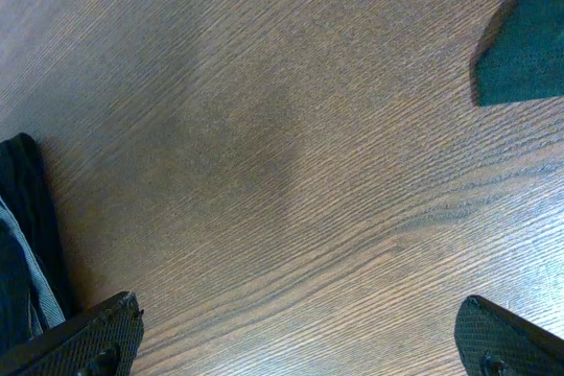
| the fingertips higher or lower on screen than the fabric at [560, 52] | lower |
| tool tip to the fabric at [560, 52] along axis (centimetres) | 13 |
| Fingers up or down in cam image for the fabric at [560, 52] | up |
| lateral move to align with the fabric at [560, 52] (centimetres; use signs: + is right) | 14 |
